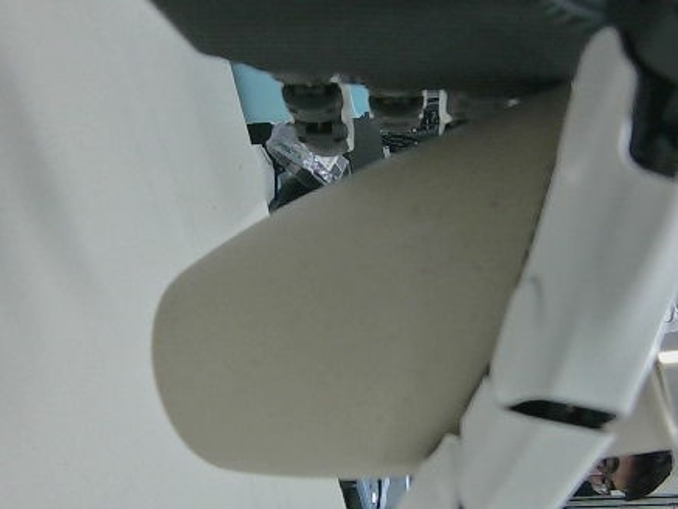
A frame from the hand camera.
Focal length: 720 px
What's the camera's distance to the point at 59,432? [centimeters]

I'd estimate 33.7 centimeters.

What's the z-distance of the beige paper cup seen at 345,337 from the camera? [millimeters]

Looks like 130 millimeters.

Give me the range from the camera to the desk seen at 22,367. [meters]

About 0.321 meters from the camera.

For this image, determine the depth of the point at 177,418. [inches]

The camera is 5.8 inches from the point at 177,418.

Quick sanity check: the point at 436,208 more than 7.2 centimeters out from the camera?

yes

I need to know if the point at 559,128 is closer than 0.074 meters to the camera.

no

